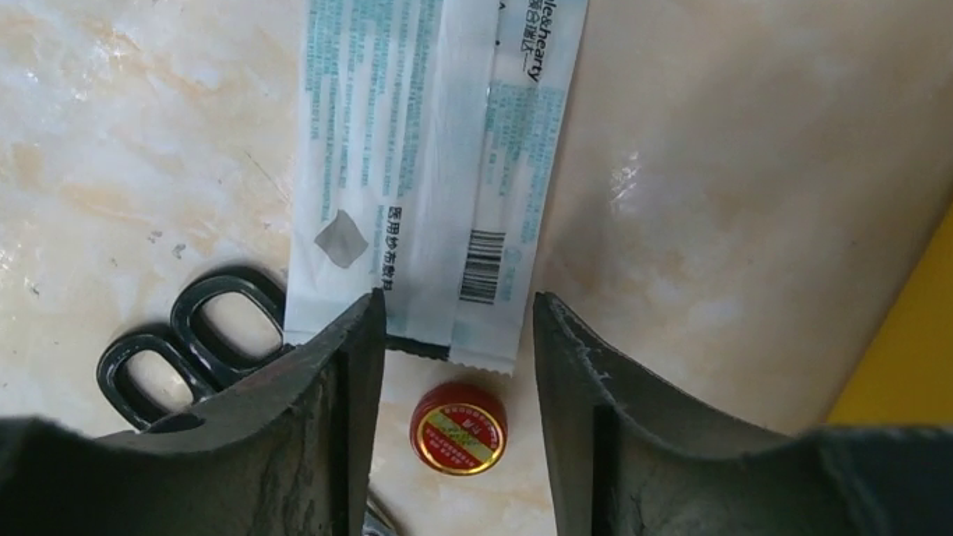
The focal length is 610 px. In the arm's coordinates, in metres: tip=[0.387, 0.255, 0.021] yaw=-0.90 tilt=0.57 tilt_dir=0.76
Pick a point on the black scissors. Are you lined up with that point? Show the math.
Black scissors: pixel (184, 341)
Spot straight below the gripper: (459, 297)
Gap right in the image: about -0.073 m
Gap up in the image: about -0.015 m
Image right, in the arm's axes = (cos(yaw), sin(yaw)) = (cos(-0.90), sin(-0.90)) = (0.622, -0.783)
Image up, in the arm's axes = (-sin(yaw), cos(yaw)) = (0.783, 0.622)
Move = gap right * image right + gap up * image up = -0.073 * (0.622, -0.783) + (-0.015) * (0.783, 0.622) = (-0.057, 0.048) m
Target = tip + move = (0.387, 0.255) + (-0.057, 0.048) = (0.330, 0.303) m
Distance to move = sqrt((-0.057)^2 + 0.048^2) = 0.075 m
Lined up (within 0.02 m)? 0.075 >= 0.02, so no
